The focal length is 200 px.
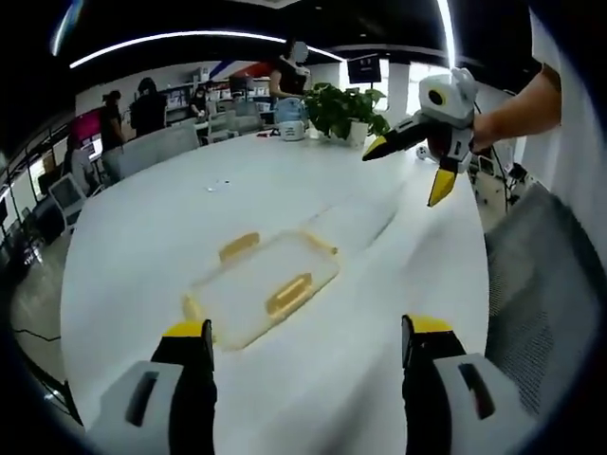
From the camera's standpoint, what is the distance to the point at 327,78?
486.0 centimetres

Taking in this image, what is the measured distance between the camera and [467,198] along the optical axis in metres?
0.45

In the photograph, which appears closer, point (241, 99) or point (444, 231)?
point (444, 231)

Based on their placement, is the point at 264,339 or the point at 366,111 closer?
the point at 264,339

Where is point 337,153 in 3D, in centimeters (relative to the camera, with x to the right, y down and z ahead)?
(11.0, -27.4, 70.3)

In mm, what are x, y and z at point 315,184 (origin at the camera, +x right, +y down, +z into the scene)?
(19, -99, 459)

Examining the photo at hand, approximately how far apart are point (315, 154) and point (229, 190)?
1.198 feet

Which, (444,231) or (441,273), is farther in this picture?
(444,231)

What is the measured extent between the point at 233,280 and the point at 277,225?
12.5 cm

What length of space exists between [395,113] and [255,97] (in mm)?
3847

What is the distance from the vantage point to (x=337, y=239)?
0.30 meters

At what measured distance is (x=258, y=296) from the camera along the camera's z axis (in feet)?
0.70

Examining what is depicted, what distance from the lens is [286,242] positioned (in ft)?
0.95

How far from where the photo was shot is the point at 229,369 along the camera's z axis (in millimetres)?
141

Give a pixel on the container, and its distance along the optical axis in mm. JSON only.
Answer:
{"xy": [262, 289], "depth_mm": 221}

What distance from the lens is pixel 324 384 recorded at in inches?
5.30

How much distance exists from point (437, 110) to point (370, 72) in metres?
2.16

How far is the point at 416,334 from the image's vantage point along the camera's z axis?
0.08m
